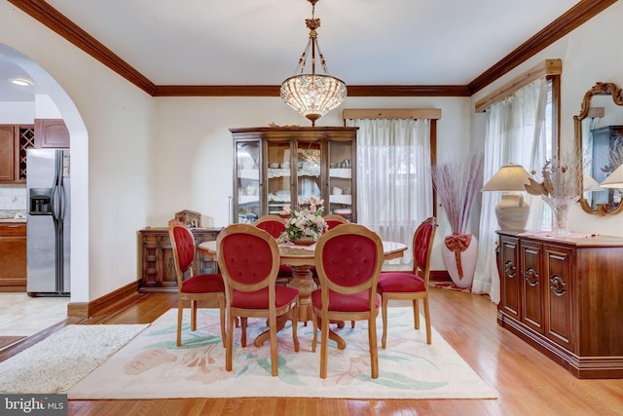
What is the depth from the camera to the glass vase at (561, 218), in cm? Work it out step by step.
Opposite edges: (560, 196), (560, 234)
True size across the view ≈ 29.4 cm
Size in pixels = 234 - 196 = 38 px
Focal length ≈ 330 px
Depth = focal length · true size / size in pixels = 330 · 29.4 / 38 = 255.3 cm
